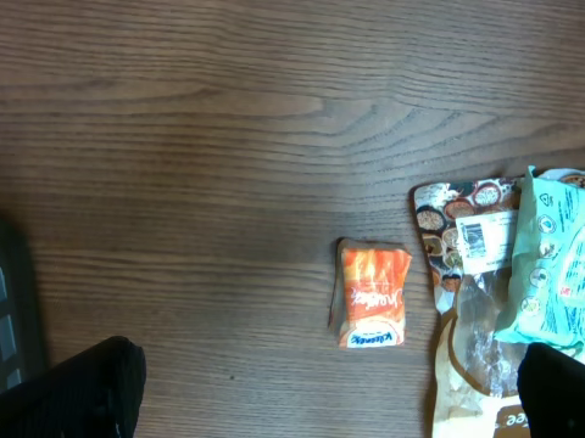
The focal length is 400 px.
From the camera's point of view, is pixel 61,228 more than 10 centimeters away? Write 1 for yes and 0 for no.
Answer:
1
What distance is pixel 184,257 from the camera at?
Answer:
30.3 centimeters
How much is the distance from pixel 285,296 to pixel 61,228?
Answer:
17.1 centimeters
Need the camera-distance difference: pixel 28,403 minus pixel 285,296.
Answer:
-23.8 centimeters
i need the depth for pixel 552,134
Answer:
28.3 centimeters
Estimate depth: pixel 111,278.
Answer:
30.7 centimeters
